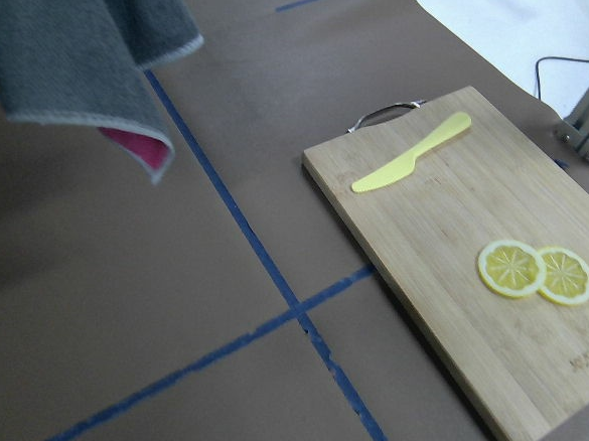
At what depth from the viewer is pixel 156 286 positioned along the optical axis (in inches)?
16.51

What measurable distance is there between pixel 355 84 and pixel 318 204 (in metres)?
0.194

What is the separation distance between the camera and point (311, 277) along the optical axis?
43.1cm

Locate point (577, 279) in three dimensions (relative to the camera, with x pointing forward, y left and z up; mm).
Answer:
(420, -257, -53)

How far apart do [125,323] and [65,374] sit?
0.190ft

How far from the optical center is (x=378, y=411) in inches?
14.48

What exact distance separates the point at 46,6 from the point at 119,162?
227 mm

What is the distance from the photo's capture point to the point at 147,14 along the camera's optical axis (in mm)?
343

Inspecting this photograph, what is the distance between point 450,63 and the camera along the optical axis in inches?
24.03

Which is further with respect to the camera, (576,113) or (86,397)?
(576,113)

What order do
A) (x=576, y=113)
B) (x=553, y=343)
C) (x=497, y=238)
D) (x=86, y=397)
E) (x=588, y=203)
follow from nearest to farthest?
(x=86, y=397), (x=553, y=343), (x=497, y=238), (x=588, y=203), (x=576, y=113)

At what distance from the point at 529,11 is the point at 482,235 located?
2.066 feet

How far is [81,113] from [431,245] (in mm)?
313

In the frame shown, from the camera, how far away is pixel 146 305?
409mm

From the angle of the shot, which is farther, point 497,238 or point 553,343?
point 497,238

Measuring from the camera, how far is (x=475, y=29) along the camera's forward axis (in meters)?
0.820

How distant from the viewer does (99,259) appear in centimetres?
43.2

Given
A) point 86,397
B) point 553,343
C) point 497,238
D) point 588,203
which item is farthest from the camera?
point 588,203

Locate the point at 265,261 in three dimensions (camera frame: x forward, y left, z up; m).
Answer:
(0.438, 0.027, -0.038)

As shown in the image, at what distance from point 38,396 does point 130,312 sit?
0.298 ft

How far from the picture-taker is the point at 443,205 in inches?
18.18

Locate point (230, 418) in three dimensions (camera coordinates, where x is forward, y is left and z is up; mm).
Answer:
(361, 50, -153)
